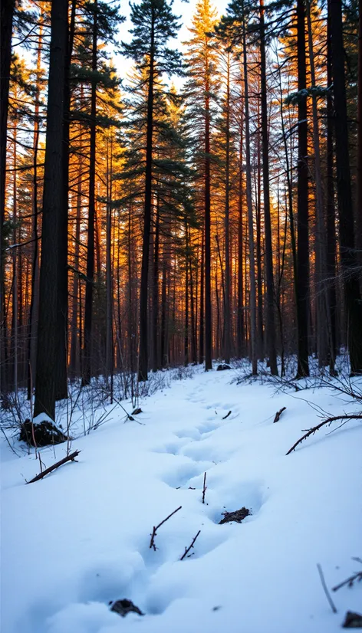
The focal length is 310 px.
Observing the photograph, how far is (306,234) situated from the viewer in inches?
314

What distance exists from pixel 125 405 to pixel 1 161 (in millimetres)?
5684

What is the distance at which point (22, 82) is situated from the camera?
7082 millimetres

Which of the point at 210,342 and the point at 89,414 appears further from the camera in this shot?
the point at 210,342

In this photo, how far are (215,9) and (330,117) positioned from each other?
595 inches

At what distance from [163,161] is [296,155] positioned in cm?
593

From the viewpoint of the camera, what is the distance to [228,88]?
1533 cm

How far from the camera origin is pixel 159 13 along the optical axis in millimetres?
11344

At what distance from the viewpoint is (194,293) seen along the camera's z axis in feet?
103

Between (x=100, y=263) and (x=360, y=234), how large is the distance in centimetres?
1837

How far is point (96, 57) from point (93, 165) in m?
3.26

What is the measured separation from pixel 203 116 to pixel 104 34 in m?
8.49

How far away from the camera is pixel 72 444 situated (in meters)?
4.02

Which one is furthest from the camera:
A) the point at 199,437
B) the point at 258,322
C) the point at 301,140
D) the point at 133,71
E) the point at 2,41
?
the point at 258,322

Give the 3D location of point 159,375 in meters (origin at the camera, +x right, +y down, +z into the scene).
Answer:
(-0.98, 2.66, 13.83)

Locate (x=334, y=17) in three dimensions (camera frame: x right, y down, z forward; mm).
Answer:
(3289, -6438, 6652)

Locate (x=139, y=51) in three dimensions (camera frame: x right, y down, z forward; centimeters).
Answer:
(-158, -1003, 1171)

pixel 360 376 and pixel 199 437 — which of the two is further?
pixel 360 376

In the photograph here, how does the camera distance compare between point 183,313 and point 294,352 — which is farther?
point 183,313

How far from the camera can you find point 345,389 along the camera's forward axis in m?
3.49

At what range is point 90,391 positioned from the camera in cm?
815

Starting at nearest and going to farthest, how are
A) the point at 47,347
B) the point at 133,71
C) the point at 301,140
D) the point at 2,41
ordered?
1. the point at 47,347
2. the point at 2,41
3. the point at 301,140
4. the point at 133,71

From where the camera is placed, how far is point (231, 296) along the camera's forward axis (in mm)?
29219
